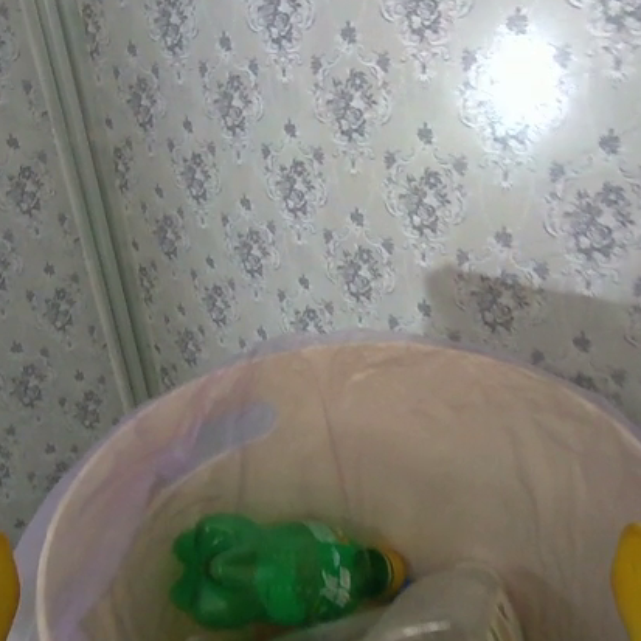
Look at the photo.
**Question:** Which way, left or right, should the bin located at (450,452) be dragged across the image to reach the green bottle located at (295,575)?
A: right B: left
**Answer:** B

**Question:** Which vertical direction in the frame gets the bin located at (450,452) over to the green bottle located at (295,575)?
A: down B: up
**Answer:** A

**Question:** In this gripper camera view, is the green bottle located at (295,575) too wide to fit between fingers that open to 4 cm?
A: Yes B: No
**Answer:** A

